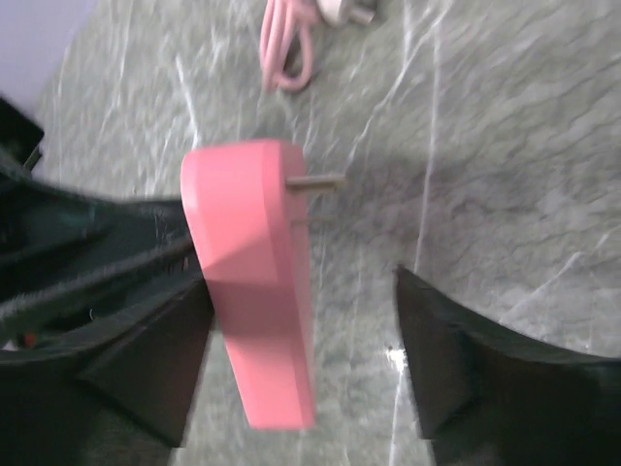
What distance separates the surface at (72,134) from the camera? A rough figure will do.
approx. 593mm
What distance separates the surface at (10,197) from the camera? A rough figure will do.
approx. 170mm
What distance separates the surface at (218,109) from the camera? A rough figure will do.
approx. 360mm
